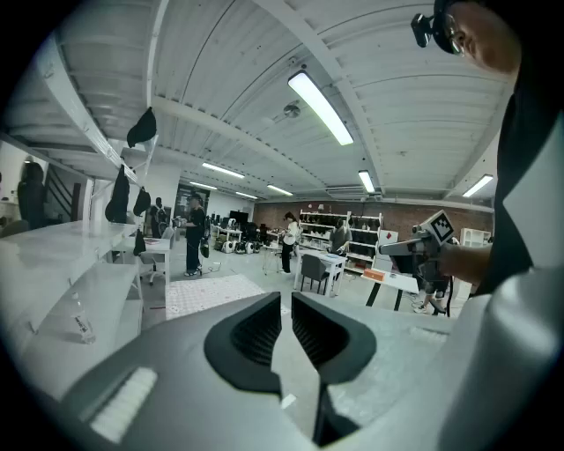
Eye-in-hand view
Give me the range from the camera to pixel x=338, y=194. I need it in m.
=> ~4.07 m
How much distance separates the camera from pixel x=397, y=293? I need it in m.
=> ~2.38 m
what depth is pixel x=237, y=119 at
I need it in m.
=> ~1.78 m
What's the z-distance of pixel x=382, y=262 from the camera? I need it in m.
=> ~3.08 m
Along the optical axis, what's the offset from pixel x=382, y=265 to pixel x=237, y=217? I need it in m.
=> ~1.99 m
